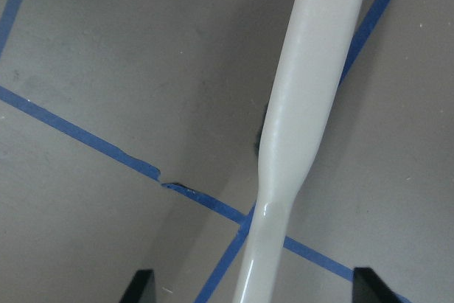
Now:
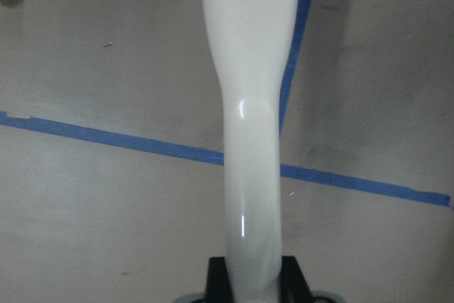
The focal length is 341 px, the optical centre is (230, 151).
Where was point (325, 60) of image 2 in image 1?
out of view
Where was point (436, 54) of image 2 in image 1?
[163, 22]
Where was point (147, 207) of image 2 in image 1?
out of view
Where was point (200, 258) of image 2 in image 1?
out of view
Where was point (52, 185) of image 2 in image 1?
out of view
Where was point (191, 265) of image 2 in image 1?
out of view
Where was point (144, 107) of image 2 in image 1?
out of view
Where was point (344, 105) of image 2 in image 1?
[67, 45]
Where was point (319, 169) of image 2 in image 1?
[35, 102]
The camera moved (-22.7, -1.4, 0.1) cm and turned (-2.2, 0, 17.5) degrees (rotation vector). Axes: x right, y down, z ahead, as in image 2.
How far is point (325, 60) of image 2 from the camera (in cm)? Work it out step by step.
Same point in image 1: out of view, so can't triangulate
Depth ≈ 24.4 cm
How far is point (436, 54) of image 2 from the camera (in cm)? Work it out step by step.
Same point in image 1: (163, 22)
Lens distortion: small
Without the rotation = (163, 22) rotated by (2.2, 0, -17.5) degrees = (124, 34)
Disparity in x = 124 − 436 = -312 px
Pixels from centre = 124 − 230 = -106 px
Depth = (focal length × move right − pixels from centre × move ahead) ÷ disparity = (341 × (-22.7) − (-106) × 0.1) ÷ (-312) = (-7740.7 − (-10.6)) ÷ (-312) = -7730.1 ÷ (-312) = 24.8 cm
